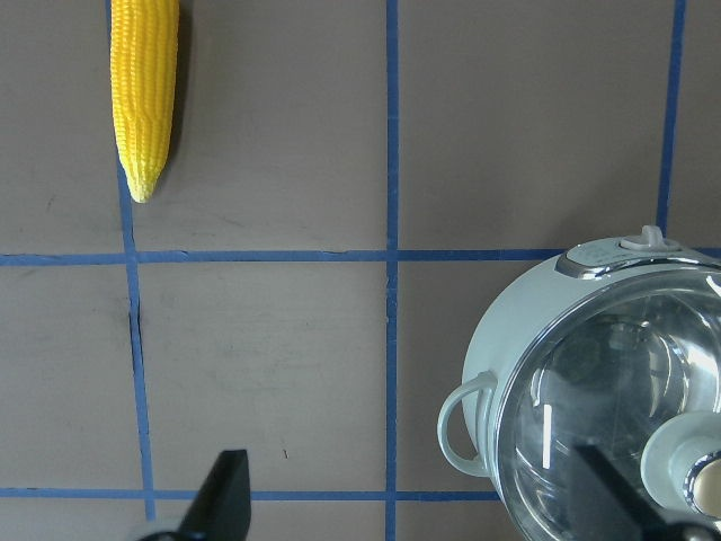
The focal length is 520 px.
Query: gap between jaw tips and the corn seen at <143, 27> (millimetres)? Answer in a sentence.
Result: The distance separating the corn seen at <143, 27> from the fingertips is 396 millimetres.
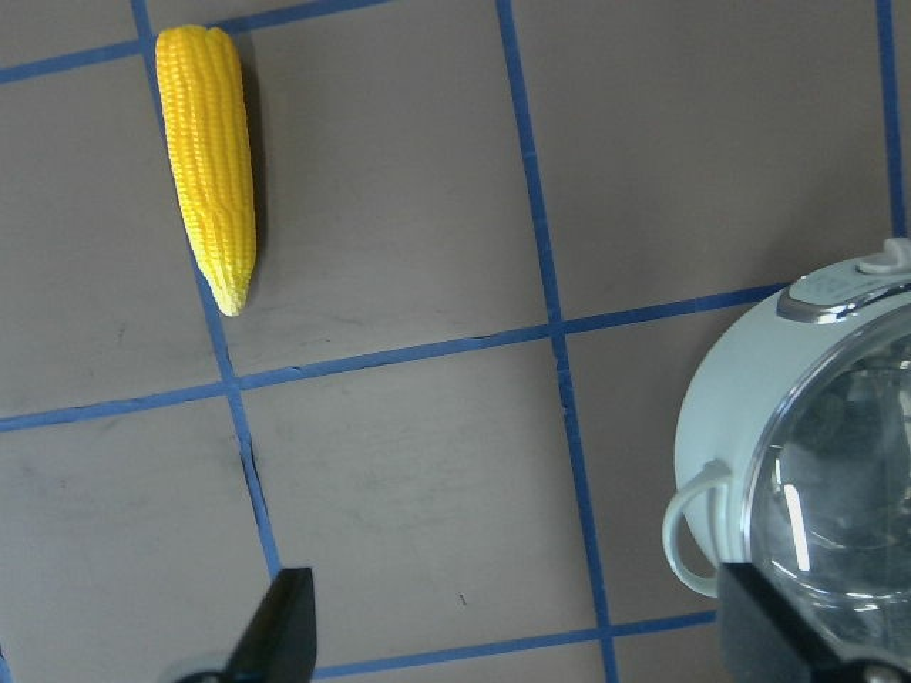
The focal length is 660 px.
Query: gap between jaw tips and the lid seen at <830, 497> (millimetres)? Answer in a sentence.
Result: The distance separating the lid seen at <830, 497> from the fingertips is 362 millimetres.
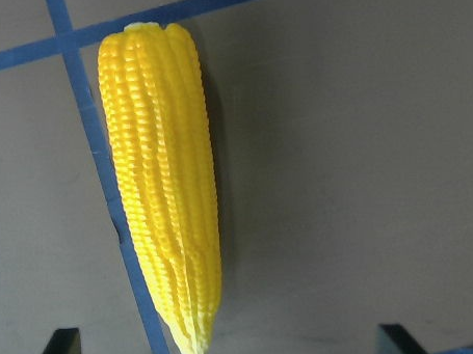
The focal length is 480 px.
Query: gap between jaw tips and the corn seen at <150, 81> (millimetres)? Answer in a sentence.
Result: The distance separating the corn seen at <150, 81> from the fingertips is 117 millimetres.
